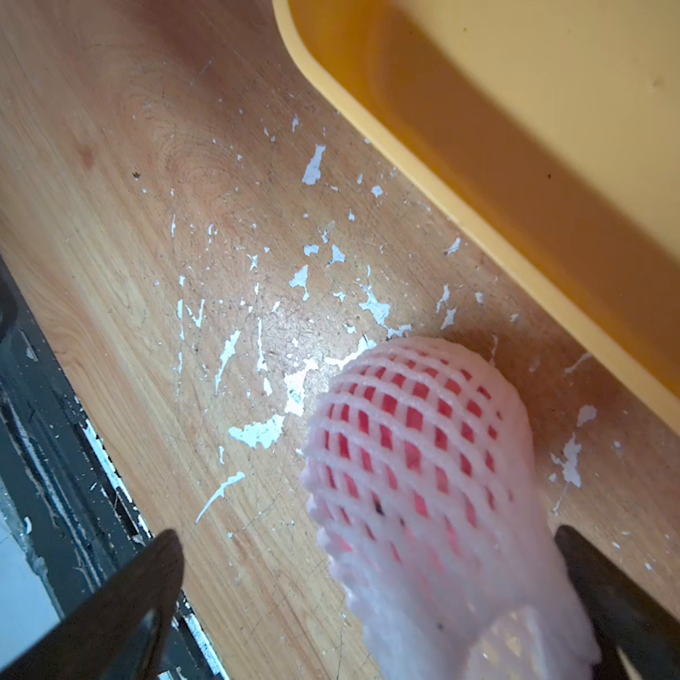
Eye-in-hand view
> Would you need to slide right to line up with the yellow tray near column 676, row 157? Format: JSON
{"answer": true}
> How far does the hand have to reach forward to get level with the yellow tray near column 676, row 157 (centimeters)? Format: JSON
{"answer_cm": 9.1}
